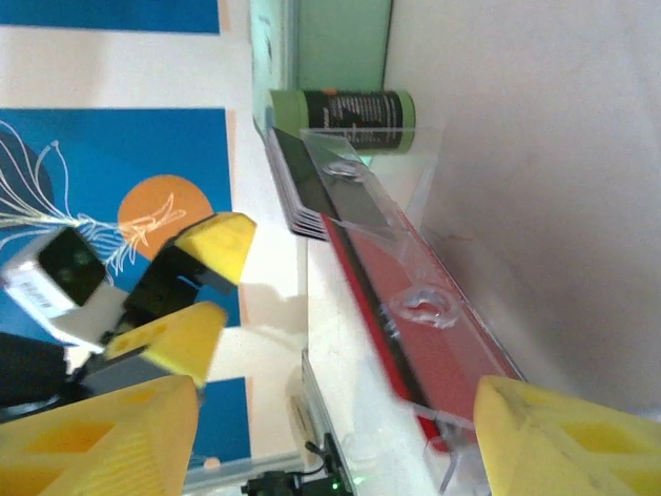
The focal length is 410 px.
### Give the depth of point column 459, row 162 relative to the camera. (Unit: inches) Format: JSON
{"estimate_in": 10.2}

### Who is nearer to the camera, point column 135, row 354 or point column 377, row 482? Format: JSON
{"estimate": "point column 135, row 354"}

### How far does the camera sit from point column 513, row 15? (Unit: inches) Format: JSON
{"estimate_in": 8.0}

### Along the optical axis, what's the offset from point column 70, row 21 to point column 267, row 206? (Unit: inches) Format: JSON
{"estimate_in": 6.9}

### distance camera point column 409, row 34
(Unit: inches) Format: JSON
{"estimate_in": 12.1}

